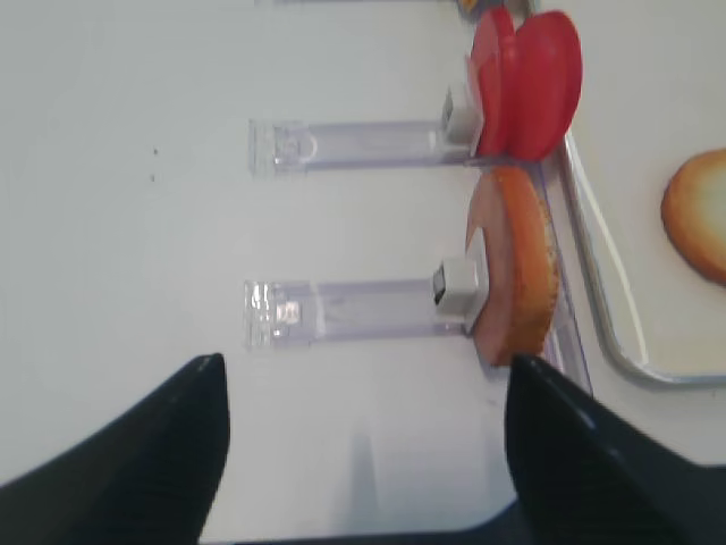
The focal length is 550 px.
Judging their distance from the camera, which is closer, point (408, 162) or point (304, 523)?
point (304, 523)

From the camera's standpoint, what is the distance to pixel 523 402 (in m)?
0.110

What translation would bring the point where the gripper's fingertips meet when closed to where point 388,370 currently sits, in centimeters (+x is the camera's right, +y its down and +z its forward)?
(1.2, 4.0, 18.6)

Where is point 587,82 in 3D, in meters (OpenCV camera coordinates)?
(0.158, -0.117, 0.397)

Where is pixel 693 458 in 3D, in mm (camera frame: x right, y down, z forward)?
(172, 110, 293)

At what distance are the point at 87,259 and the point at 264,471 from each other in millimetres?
163

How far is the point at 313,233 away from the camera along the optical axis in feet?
1.124

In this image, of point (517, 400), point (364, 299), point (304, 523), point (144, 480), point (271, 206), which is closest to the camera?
point (144, 480)

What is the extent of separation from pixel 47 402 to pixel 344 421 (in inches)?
6.17

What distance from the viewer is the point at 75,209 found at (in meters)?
0.346

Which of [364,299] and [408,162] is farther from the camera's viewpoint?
[408,162]

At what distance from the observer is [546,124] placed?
12.26 inches

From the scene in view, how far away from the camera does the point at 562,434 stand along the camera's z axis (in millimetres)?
93

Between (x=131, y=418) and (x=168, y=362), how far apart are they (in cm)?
23.2

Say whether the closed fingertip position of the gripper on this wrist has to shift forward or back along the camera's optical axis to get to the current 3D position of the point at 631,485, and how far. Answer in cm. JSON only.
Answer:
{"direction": "back", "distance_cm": 5.0}

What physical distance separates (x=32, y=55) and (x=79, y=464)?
41.3 centimetres

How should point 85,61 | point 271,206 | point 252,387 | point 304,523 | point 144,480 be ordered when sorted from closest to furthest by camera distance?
point 144,480, point 304,523, point 252,387, point 271,206, point 85,61

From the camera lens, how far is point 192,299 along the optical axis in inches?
12.69

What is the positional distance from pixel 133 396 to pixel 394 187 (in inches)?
7.65

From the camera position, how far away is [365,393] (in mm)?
302

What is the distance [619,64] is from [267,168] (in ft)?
0.864

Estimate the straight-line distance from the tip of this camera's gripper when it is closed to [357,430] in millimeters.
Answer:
186

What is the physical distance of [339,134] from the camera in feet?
1.229

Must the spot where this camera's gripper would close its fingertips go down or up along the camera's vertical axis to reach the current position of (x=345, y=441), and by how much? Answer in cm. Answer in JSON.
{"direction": "down", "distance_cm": 7.3}

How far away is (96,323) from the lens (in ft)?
1.033

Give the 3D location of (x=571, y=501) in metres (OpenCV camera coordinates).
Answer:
(0.033, 0.041, 0.090)

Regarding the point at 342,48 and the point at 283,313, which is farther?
the point at 342,48
